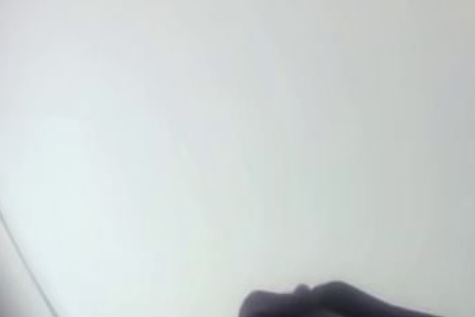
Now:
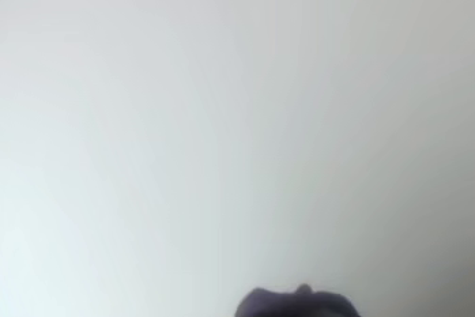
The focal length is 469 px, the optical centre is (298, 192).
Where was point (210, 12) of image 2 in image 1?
out of view
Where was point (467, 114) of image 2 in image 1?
out of view
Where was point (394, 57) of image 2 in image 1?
[456, 13]
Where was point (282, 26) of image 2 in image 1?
out of view
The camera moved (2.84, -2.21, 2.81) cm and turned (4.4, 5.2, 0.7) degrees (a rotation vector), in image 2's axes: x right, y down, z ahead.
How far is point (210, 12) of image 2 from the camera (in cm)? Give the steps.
Match in image 1: out of view, so can't triangulate
Depth ≈ 52.9 cm
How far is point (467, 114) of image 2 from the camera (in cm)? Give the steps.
Match in image 1: out of view, so can't triangulate
Depth ≈ 47.0 cm
